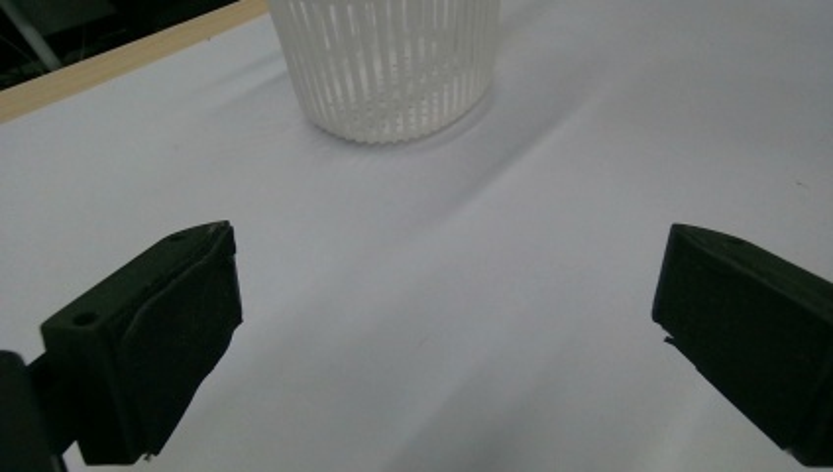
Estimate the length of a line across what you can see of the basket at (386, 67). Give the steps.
Physical size ~ 11.7 cm
Edge pixels: (289, 72), (494, 72)
Apparent size = 494 - 289 = 205 px
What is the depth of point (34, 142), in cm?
25.7
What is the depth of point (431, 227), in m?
0.20
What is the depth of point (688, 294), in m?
0.08
